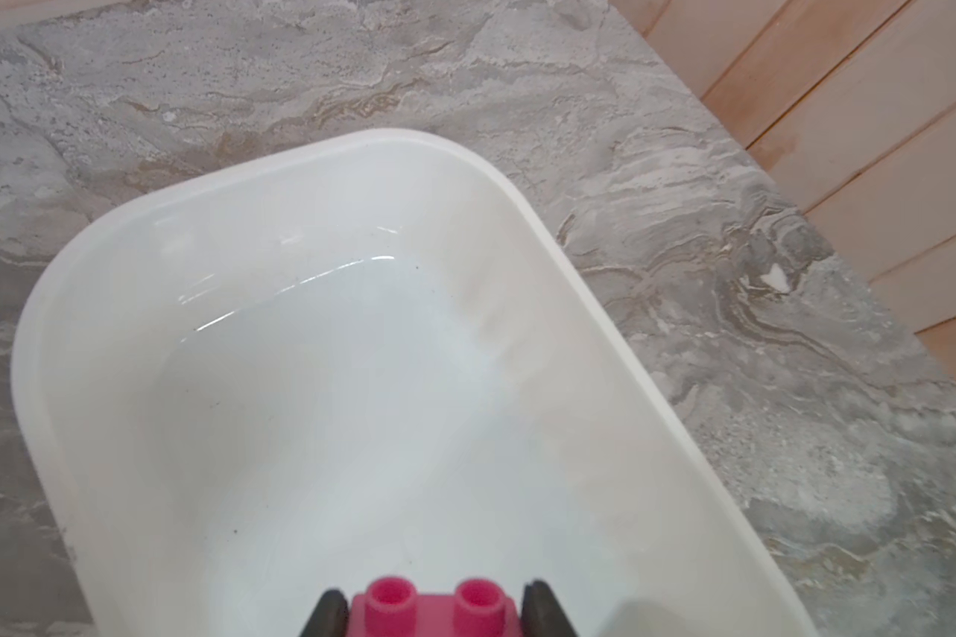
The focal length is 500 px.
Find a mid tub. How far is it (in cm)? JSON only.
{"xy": [330, 381], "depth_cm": 20.4}
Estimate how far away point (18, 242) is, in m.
0.195
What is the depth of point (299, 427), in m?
0.194
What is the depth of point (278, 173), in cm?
16.4
